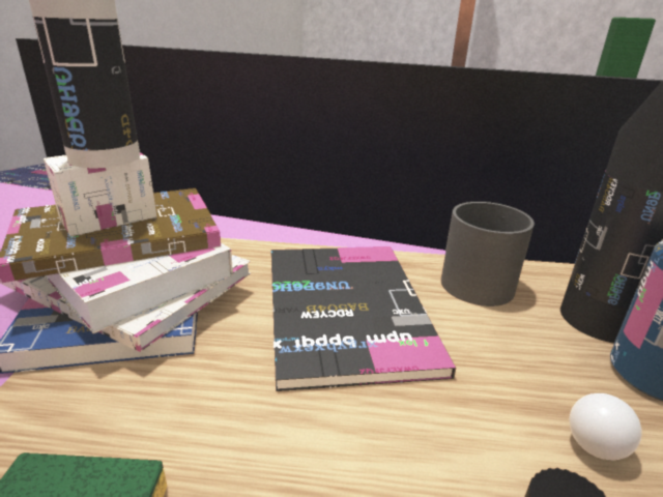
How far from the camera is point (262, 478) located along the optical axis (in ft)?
0.95

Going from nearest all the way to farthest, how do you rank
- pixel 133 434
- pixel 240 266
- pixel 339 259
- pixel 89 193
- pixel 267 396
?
pixel 133 434, pixel 267 396, pixel 89 193, pixel 240 266, pixel 339 259

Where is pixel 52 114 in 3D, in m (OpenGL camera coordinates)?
(-0.639, 0.307, -1.031)

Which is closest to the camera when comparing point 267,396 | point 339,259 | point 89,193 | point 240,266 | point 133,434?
point 133,434

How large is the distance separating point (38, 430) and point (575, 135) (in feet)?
2.73

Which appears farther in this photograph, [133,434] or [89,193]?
[89,193]

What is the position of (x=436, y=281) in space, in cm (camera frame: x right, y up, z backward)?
(12.0, -3.7, -51.4)

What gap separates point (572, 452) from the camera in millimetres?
316

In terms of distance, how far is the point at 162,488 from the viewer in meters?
0.27

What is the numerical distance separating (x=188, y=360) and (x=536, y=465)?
27.7cm

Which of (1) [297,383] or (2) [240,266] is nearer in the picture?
(1) [297,383]

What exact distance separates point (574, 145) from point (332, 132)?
432 millimetres

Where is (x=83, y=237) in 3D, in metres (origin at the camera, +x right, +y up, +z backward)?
(-0.219, 0.010, -0.397)

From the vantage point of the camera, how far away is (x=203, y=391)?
353 mm

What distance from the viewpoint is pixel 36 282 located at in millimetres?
415

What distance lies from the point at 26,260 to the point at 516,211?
0.46 meters

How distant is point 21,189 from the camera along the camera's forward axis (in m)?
0.71

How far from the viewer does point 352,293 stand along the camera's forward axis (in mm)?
462

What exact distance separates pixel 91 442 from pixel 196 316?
0.15 meters

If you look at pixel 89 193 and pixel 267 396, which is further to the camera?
pixel 89 193

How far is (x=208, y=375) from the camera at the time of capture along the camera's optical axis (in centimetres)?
36.9

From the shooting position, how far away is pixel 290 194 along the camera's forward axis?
3.153 ft

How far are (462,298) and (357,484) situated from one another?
24.6 centimetres
